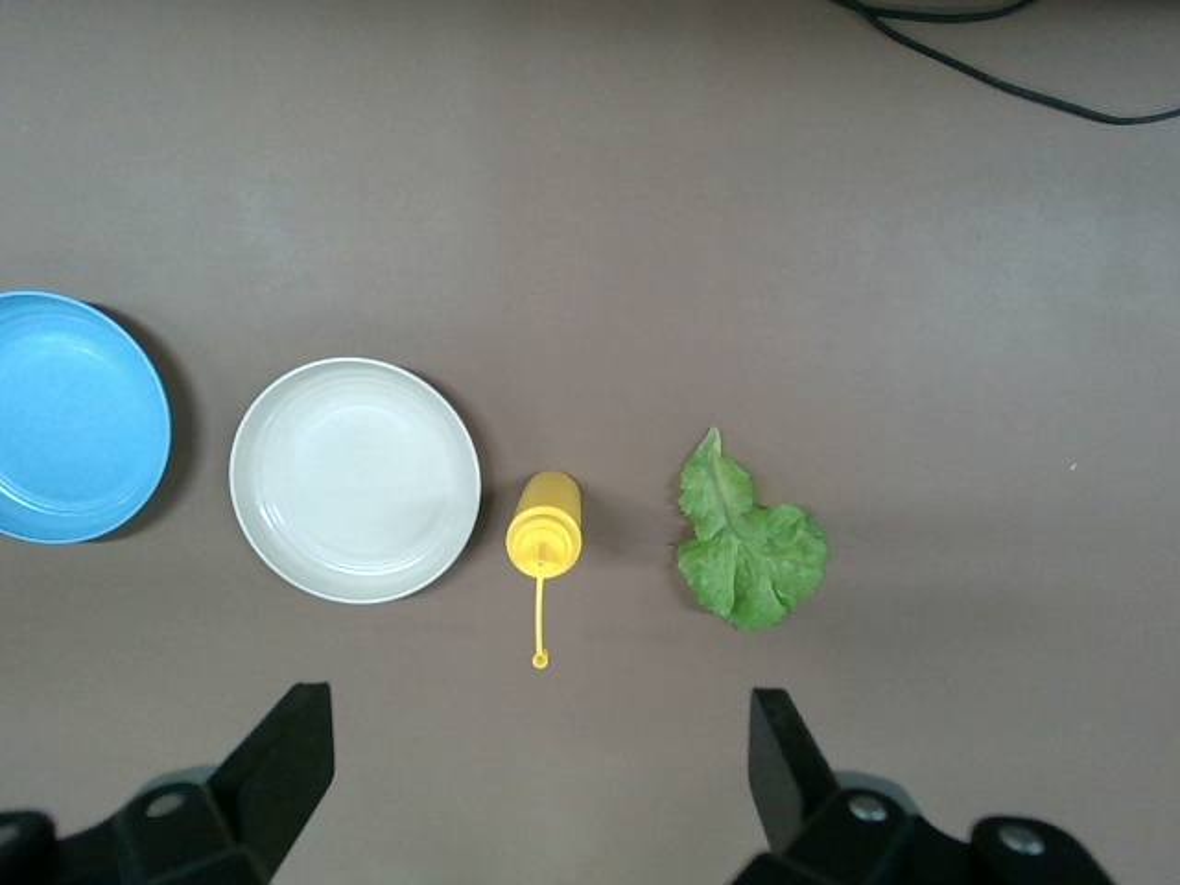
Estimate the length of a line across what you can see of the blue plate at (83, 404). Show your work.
Actual size ~ 18.7 cm
Edges: (85, 305), (85, 539)
Apparent size = 539 - 305 = 234 px
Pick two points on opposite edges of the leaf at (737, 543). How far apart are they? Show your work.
Actual size ~ 14.0 cm
Edges: (680, 489), (799, 602)
Apparent size = sqrt((799 - 680)**2 + (602 - 489)**2) = 164 px
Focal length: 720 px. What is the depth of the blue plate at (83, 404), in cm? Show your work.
Depth = focal length * actual size / apparent size = 720 * 18.7 / 234 = 57.5 cm
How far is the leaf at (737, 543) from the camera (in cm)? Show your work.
Depth = focal length * actual size / apparent size = 720 * 14.0 / 164 = 61.5 cm
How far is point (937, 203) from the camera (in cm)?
55.7
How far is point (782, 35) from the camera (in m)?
0.537
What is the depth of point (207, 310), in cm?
56.6
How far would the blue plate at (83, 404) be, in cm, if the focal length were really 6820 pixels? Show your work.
Depth = focal length * actual size / apparent size = 6820 * 18.7 / 234 = 545.0 cm
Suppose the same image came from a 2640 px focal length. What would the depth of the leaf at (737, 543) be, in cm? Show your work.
Depth = focal length * actual size / apparent size = 2640 * 14.0 / 164 = 225.4 cm
